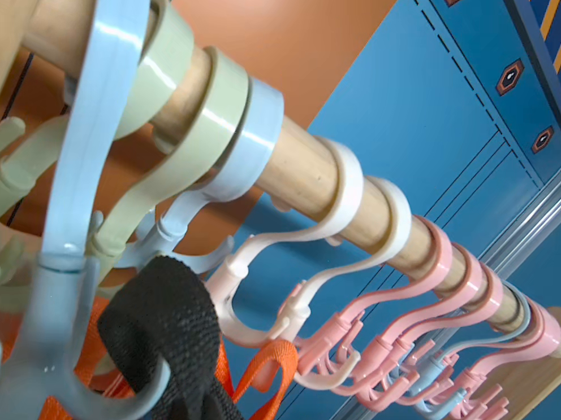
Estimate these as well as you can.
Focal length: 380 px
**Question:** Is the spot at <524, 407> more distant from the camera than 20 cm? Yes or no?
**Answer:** Yes

